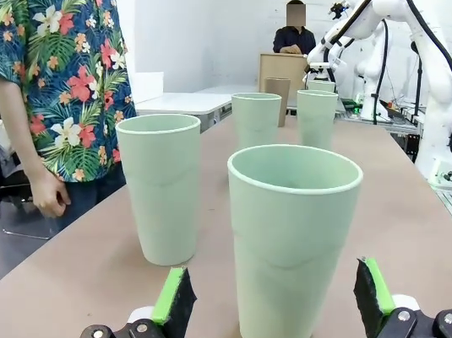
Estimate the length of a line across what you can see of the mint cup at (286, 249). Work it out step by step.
True size: about 7.4 cm
Endpoints: (234, 253), (343, 245)
Size in the image = sqrt((343 - 234)^2 + (253 - 245)^2) = 109 px
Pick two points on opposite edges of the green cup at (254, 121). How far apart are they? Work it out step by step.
True size: about 7.3 cm
Endpoints: (235, 121), (277, 121)
Size in the image = 277 - 235 = 42 px
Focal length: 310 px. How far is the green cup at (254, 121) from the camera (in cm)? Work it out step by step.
Distance = focal length * true size / size in the image = 310 * 7.3 / 42 = 53.9 cm
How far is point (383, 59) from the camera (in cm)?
198.4
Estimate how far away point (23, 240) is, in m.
1.765
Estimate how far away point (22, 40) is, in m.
0.519
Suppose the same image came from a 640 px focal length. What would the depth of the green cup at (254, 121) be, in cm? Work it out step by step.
Distance = focal length * true size / size in the image = 640 * 7.3 / 42 = 111.2 cm
